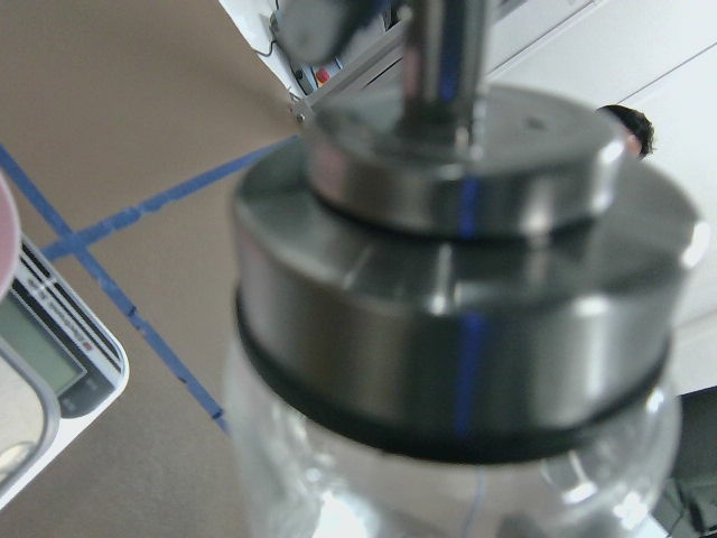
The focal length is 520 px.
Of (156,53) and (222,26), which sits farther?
(222,26)

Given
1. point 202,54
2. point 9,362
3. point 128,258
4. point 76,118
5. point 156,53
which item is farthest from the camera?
point 202,54

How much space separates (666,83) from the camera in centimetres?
185.4

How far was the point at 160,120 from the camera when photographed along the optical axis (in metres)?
0.41

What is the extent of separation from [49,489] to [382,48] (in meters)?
0.50

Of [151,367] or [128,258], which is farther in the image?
[128,258]

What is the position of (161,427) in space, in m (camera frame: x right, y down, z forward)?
(-0.104, 0.084, 0.273)

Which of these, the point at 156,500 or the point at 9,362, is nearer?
the point at 9,362

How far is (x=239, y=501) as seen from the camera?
0.29 metres

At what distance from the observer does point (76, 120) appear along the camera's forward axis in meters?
0.33

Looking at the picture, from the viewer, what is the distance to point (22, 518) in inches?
7.83

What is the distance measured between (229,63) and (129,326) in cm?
36.4

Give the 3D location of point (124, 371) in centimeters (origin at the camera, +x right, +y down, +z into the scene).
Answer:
(-11.2, 5.0, 24.7)

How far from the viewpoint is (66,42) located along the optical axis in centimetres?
36.2

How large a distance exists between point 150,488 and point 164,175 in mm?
219

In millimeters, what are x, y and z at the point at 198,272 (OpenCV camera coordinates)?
(-110, 4, 355)

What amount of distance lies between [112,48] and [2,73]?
115 millimetres

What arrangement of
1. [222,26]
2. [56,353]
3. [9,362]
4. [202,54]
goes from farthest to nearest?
[222,26] → [202,54] → [56,353] → [9,362]

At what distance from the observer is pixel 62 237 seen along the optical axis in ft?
0.92

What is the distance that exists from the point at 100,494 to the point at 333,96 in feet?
1.54

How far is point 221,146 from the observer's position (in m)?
0.46

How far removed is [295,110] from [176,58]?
0.535 ft

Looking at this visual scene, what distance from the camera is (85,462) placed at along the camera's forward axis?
0.23 metres
